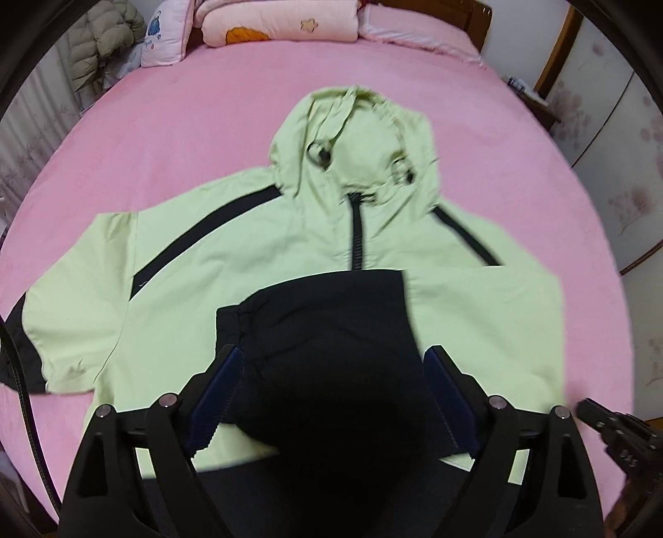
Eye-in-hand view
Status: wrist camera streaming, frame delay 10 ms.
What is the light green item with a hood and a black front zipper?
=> It is a jacket.
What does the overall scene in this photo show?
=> A light green hooded jacket with black accents is laid out on a bed with a pink cover, with one sleeve folded across its front. Pillows and a rolled-up item sit at the head of the bed, and pale floral-patterned panels are on the right. Black gripper jaws are visible at the bottom of the view.
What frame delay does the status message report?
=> The reported frame delay is 10 ms.
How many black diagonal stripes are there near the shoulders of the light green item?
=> Two stripes.
Depth of the jacket at [265, 265] from the viewer in centimeters? Return JSON.
=> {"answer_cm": 27.3}
Could you estimate how far the pink bed at [174, 124] is from the camera in centimeters? Return JSON.
=> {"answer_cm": 42.1}
What's the range from the camera to point [216, 92] in centimeters? Return JSON.
=> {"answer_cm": 48.5}
